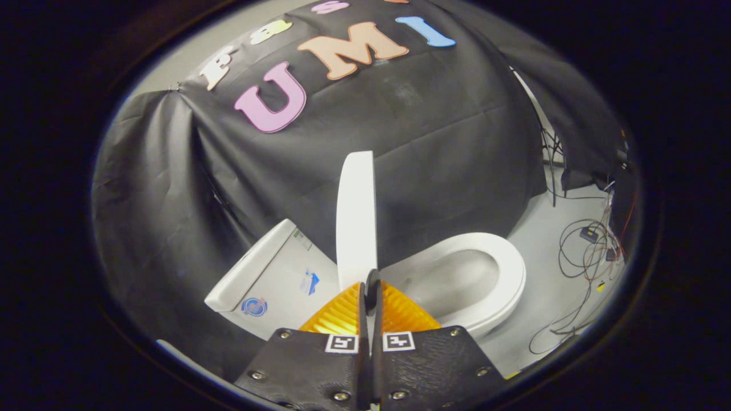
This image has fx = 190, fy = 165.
The direct distance between the bowl at (457, 279) and the white tank at (269, 274) works out to 17.7 inches.
Of the white tank at (269, 274) and the spot at (520, 164), the camera is farther from the spot at (520, 164).
When the spot at (235, 177) and the spot at (486, 262) are compared by camera distance, the farther is the spot at (235, 177).
In the depth comparison of the bowl at (457, 279) and the spot at (332, 207), the closer one is the bowl at (457, 279).
The spot at (454, 225) appears at a camera distance of 29.9 inches.
